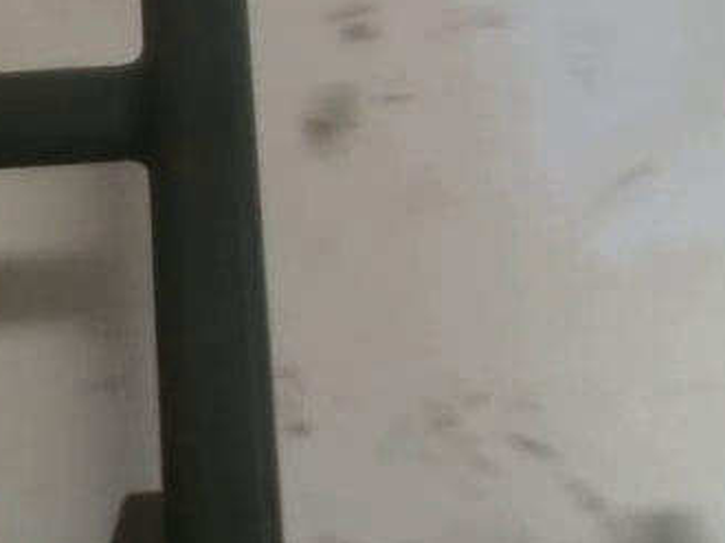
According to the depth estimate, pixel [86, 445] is 23.5 centimeters from the camera.
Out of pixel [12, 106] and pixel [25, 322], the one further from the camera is pixel [25, 322].
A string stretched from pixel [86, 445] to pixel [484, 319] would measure 7.5 centimeters.
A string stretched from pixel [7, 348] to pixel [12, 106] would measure 7.6 centimeters.
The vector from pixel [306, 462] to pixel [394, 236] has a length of 4.5 centimeters.
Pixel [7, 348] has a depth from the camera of 24.0 centimeters.
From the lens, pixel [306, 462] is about 23.3 centimeters away.
